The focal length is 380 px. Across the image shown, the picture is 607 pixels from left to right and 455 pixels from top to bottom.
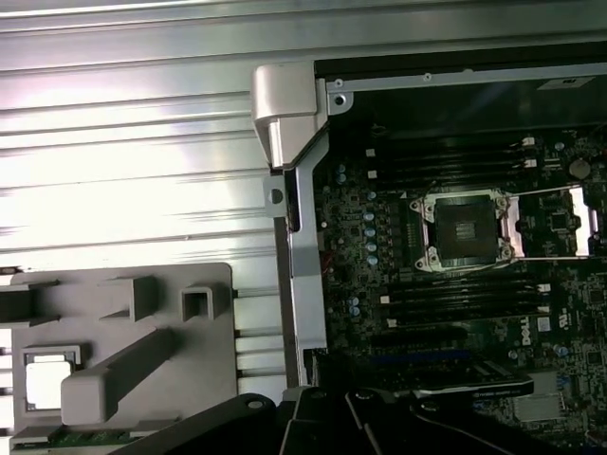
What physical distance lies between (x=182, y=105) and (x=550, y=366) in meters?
0.437

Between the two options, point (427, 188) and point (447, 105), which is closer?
point (447, 105)

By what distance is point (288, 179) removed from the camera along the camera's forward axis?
22.1 centimetres

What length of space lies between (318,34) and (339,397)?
1.181ft

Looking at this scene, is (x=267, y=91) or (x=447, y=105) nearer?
(x=267, y=91)

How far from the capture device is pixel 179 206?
0.372 meters

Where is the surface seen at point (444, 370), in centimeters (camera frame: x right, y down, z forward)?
(12.0, 11.4, 31.3)

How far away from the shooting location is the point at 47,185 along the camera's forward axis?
373mm

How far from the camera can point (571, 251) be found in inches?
13.93

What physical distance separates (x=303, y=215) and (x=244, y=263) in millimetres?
166

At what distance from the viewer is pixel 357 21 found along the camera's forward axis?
37.5cm

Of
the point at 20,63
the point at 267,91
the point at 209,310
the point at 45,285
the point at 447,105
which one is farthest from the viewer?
the point at 20,63

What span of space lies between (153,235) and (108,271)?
0.180ft

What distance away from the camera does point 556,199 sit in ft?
1.168

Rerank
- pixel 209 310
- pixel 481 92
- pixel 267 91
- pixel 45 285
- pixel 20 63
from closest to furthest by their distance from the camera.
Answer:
pixel 267 91 → pixel 481 92 → pixel 209 310 → pixel 45 285 → pixel 20 63

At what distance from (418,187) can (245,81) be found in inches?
7.86

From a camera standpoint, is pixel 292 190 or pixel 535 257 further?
pixel 535 257

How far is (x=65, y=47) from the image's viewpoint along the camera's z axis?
0.377 meters

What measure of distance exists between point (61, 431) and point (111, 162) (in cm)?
26.3

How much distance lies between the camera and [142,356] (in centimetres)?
30.1

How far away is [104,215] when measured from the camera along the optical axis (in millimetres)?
372

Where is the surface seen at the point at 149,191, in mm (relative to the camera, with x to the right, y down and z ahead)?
(-151, -43, 372)

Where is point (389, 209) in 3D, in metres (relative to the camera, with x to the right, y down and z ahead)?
(0.081, -0.023, 0.348)
